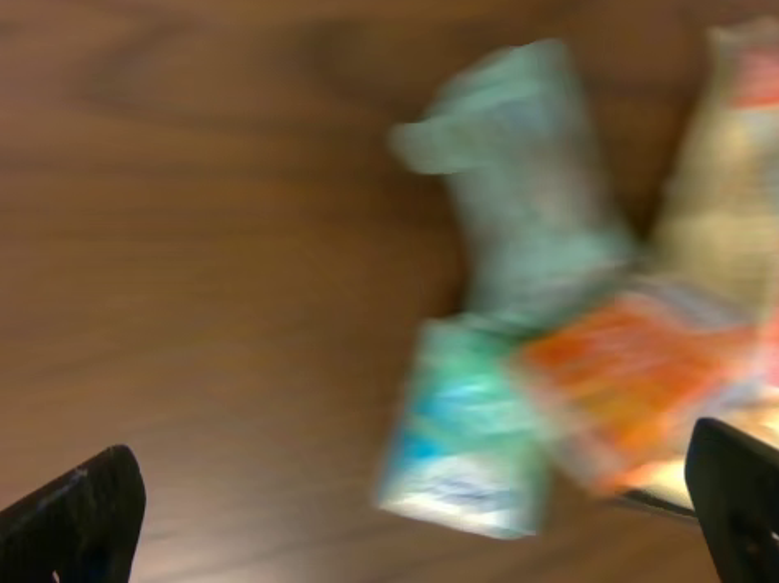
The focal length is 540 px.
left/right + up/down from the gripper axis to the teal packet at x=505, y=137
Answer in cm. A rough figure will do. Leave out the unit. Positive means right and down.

(5, -3)

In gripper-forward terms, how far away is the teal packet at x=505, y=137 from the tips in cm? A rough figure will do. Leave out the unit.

18

